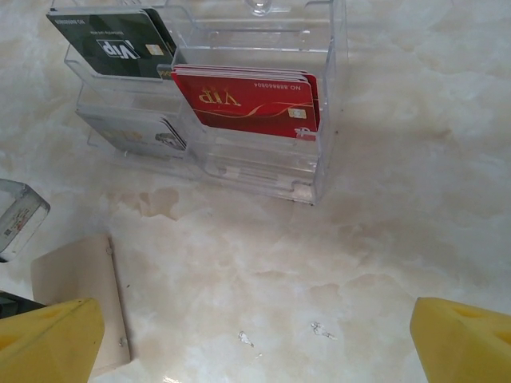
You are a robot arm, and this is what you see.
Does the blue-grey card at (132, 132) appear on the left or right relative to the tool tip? It's left for the blue-grey card at (132, 132).
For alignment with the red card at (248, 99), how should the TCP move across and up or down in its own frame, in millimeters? It's 4 mm left and 42 mm up in the gripper's frame.
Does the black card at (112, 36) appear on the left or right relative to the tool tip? It's left for the black card at (112, 36).
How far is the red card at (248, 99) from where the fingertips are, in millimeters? About 136 mm.
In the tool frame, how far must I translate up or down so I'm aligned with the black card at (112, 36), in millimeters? Move 78 mm up.
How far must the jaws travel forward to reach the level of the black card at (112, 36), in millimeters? Roughly 167 mm ahead of the tips.
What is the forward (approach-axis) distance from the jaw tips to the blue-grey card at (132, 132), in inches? About 6.8 in, forward only.
